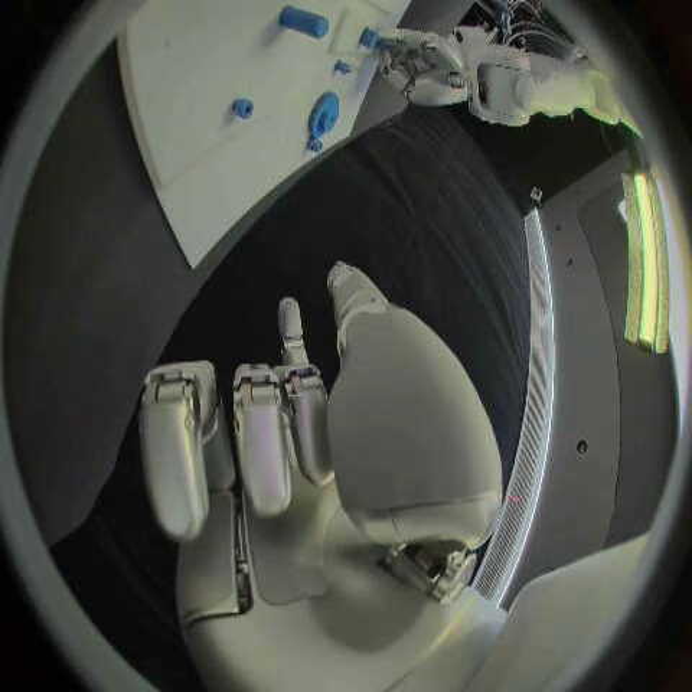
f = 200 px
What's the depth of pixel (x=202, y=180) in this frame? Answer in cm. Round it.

12 cm

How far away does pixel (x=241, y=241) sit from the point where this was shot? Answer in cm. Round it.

27 cm

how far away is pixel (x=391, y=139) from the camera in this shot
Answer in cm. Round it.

89 cm

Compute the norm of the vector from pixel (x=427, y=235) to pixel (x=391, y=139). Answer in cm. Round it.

59 cm

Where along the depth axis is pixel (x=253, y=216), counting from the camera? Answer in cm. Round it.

27 cm

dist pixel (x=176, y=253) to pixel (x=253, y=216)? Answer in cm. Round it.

15 cm

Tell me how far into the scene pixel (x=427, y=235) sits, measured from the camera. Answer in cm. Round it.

84 cm

